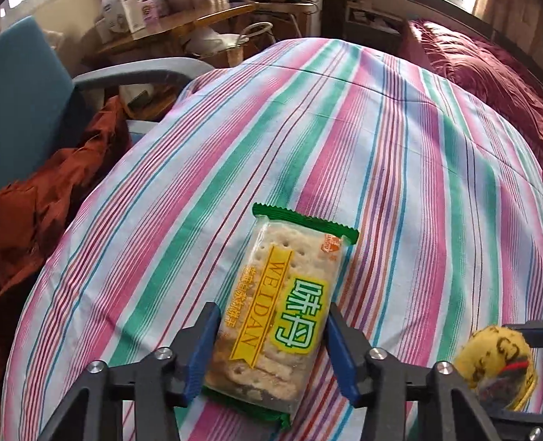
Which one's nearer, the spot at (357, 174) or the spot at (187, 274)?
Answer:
The spot at (187, 274).
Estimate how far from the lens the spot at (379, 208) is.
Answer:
15.5 cm.
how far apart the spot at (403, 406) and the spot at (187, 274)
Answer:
12.6 cm.
